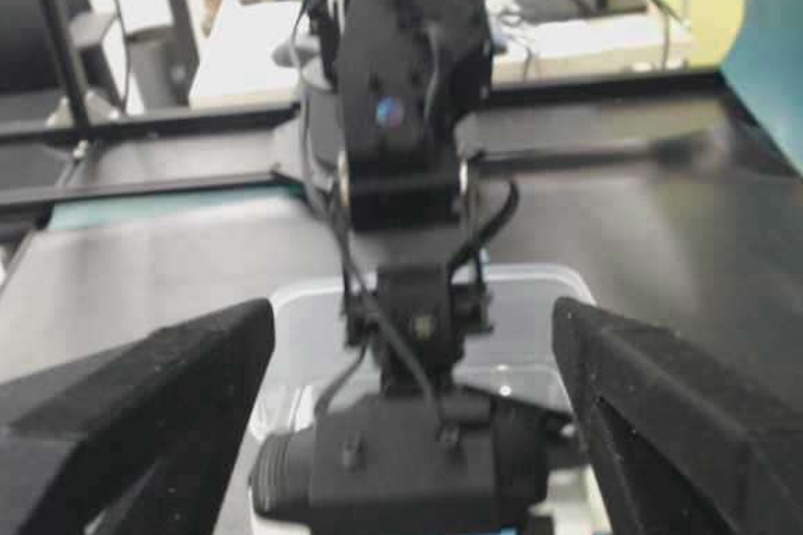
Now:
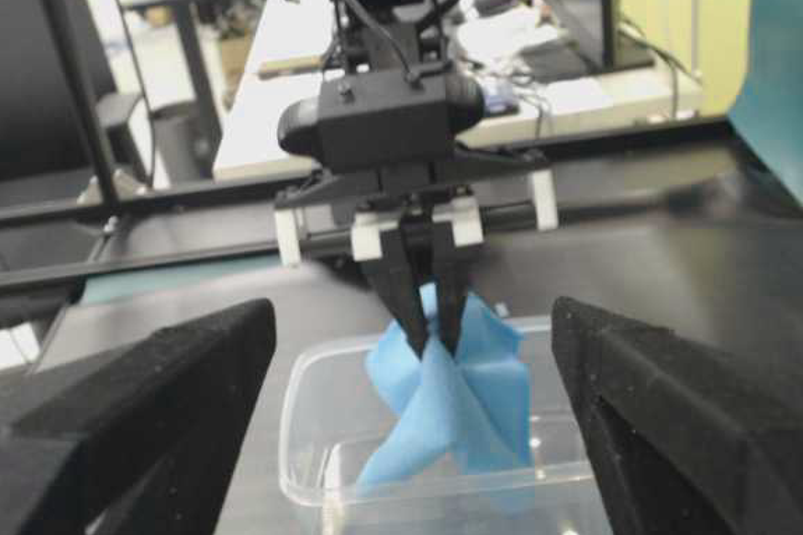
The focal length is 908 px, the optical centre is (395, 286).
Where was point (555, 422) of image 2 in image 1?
[526, 372]
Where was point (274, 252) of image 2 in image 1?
[250, 185]
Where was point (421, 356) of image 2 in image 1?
moved
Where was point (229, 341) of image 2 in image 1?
on the gripper
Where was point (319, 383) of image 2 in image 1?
[293, 323]
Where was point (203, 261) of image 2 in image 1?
[176, 192]
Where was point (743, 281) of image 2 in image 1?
[728, 237]
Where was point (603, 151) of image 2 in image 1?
[593, 97]
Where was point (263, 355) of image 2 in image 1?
on the gripper
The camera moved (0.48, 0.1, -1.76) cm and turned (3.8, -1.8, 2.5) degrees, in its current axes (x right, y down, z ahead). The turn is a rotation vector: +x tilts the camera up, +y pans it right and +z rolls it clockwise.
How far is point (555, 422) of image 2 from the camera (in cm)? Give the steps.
In image 1: (526, 372)
Lens distortion: small
Corrected for the turn = (526, 372) rotated by (-3.8, 1.8, -2.5) degrees = (561, 427)
Parallax in x = 561 - 555 = 6 px, too small to triangulate
Depth: about 58.9 cm
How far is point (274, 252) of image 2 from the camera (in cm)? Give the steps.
In image 1: (250, 185)
Lens distortion: small
Corrected for the turn = (250, 185) rotated by (-3.8, 1.8, -2.5) degrees = (277, 252)
Parallax in x = 277 - 274 = 3 px, too small to triangulate
Depth: about 83.5 cm
